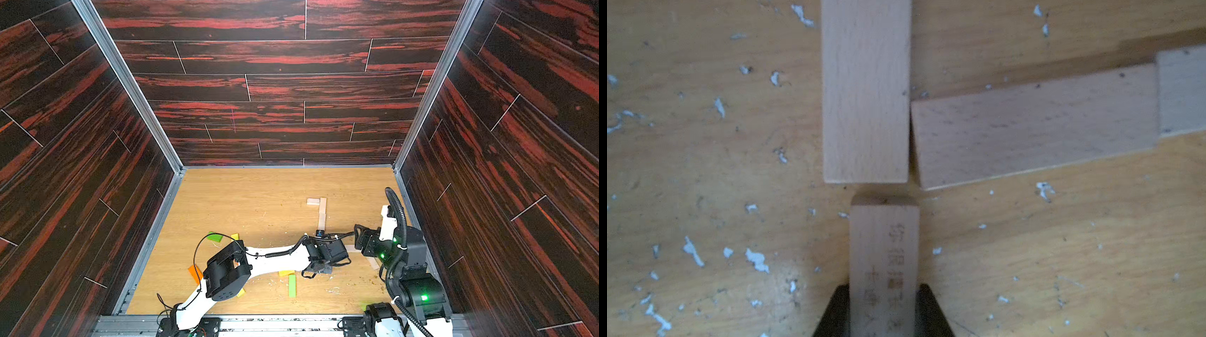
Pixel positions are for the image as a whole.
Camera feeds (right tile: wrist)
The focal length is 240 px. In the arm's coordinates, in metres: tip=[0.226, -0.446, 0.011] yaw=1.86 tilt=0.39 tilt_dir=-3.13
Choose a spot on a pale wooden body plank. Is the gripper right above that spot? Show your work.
Pale wooden body plank: pixel (1033, 132)
Spot straight below the gripper: (878, 297)
Error right in the image ≈ 0.052 m
Error up in the image ≈ 0.061 m
Image right, in the arm's axes = (cos(yaw), sin(yaw)) = (cos(1.86), sin(1.86)) = (-0.285, 0.958)
Image up, in the arm's axes = (-sin(yaw), cos(yaw)) = (-0.958, -0.285)
Move = error right * image right + error up * image up = 0.052 * (-0.285, 0.958) + 0.061 * (-0.958, -0.285) = (-0.073, 0.032) m
Goal = tip + move = (0.226, -0.446) + (-0.073, 0.032) = (0.153, -0.414) m
Distance to move = sqrt((-0.073)^2 + 0.032^2) = 0.080 m
Lined up (within 0.02 m)? 0.080 >= 0.02, so no
